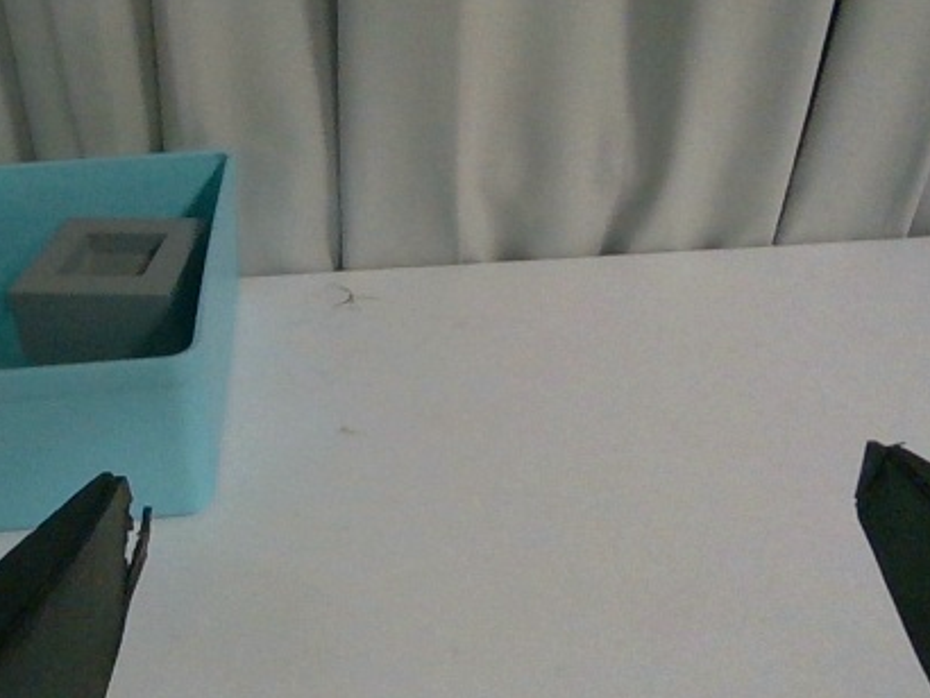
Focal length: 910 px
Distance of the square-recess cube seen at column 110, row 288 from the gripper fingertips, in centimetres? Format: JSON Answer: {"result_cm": 41.3}
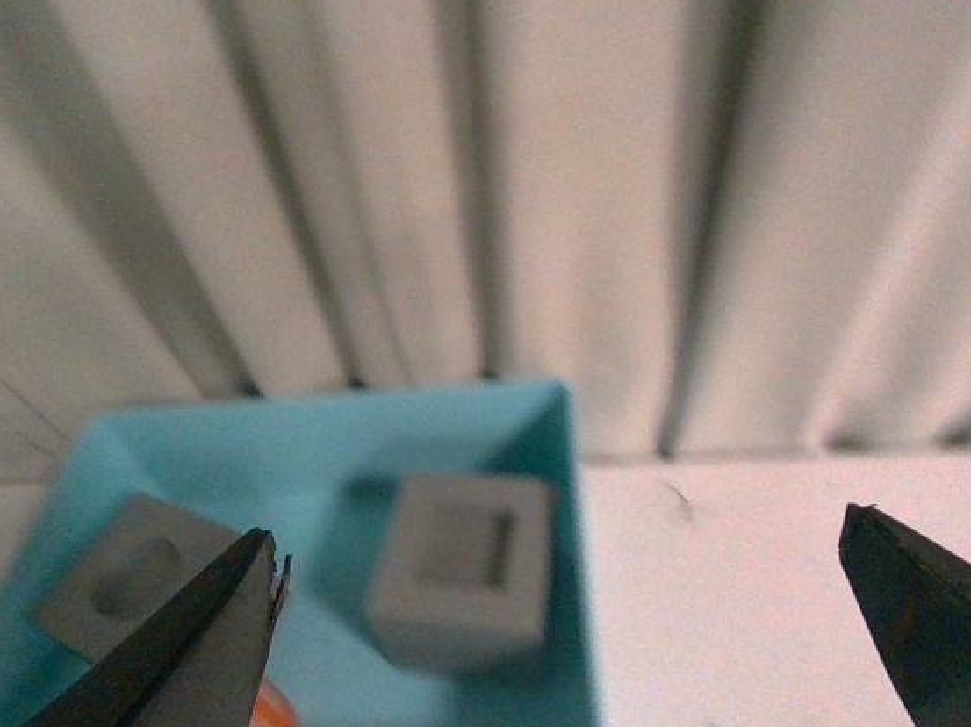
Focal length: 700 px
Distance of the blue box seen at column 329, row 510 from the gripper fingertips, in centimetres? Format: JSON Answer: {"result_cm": 41.4}
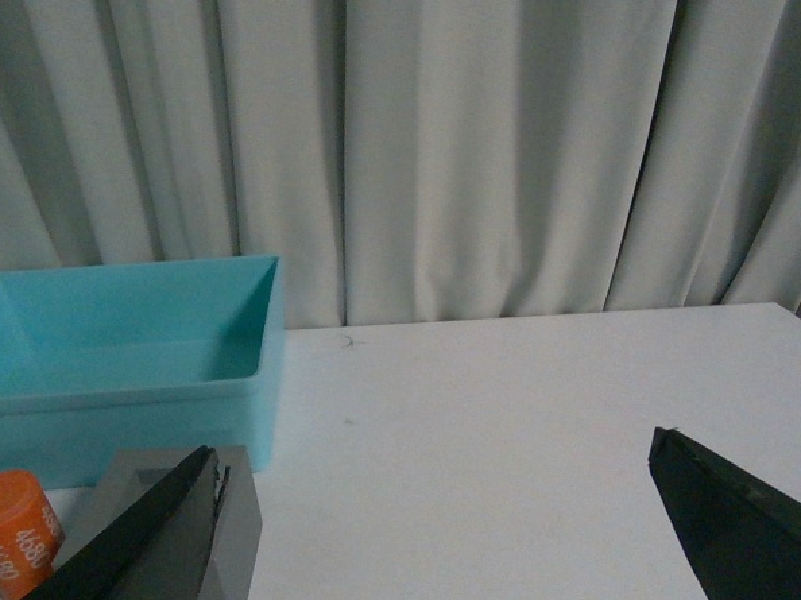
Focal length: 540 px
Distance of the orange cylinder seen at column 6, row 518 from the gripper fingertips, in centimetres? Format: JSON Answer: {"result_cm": 32.7}
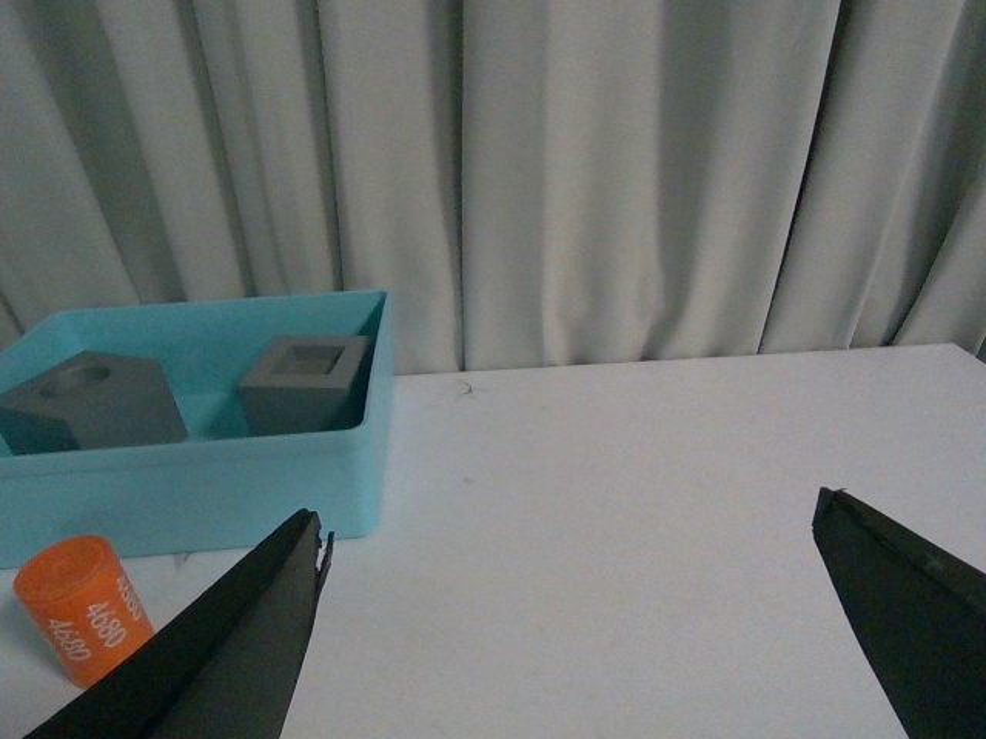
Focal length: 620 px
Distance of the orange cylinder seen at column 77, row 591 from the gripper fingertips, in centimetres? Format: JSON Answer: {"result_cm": 32.8}
